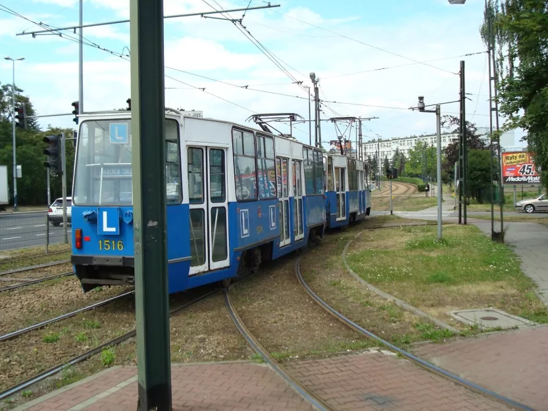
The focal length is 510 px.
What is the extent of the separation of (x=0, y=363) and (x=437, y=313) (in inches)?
235

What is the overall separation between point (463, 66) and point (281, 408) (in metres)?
20.8

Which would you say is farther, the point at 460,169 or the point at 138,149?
the point at 460,169

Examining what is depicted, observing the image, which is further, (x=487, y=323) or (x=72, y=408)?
(x=487, y=323)

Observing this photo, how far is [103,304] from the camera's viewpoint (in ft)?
28.0

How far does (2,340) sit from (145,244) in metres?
3.85

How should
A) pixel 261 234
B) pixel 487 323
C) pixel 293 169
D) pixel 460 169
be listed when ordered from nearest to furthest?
1. pixel 487 323
2. pixel 261 234
3. pixel 293 169
4. pixel 460 169

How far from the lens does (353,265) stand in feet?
40.9

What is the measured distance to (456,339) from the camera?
653 cm

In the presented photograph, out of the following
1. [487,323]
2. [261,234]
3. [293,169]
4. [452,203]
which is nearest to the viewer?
[487,323]

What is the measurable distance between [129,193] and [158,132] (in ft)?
13.2

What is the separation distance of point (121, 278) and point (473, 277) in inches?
270

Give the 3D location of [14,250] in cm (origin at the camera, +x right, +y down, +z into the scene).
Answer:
(-822, 144, 1609)

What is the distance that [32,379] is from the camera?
5.13 m

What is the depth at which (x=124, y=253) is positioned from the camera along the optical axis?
770 cm

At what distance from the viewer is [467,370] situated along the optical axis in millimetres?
5440

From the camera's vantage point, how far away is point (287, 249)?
42.6 feet

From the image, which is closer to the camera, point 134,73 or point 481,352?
point 134,73

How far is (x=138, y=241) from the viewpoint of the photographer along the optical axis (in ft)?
12.9

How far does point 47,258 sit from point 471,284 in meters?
11.5

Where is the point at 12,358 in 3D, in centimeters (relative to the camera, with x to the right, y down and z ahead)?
(-303, 177, 587)

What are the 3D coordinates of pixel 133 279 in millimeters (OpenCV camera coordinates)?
(-2091, 1094, 7569)

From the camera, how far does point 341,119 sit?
94.5ft
